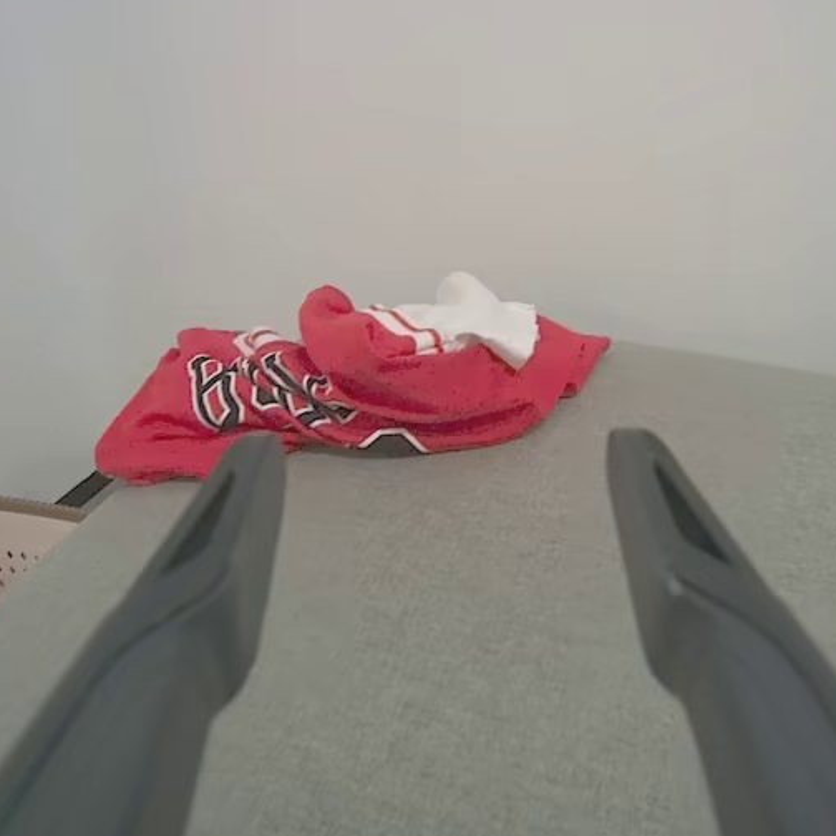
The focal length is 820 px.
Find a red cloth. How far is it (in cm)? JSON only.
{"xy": [347, 390], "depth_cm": 39.0}
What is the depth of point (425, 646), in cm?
30.1
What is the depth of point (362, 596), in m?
0.323
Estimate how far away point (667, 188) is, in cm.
63.9
